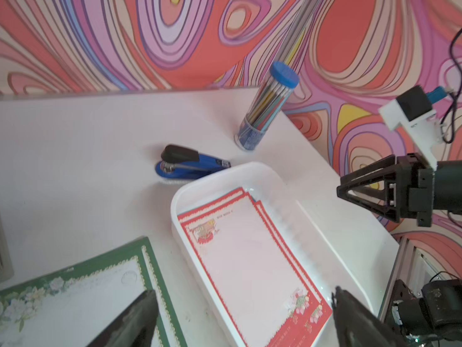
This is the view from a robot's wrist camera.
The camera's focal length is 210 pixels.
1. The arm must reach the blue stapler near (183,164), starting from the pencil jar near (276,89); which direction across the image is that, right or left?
Left
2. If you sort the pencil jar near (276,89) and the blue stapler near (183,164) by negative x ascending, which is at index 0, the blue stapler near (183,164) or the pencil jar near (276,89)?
The pencil jar
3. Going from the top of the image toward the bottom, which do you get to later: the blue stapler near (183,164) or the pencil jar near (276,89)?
The blue stapler
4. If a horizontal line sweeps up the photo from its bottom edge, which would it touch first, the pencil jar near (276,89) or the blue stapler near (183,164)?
The blue stapler
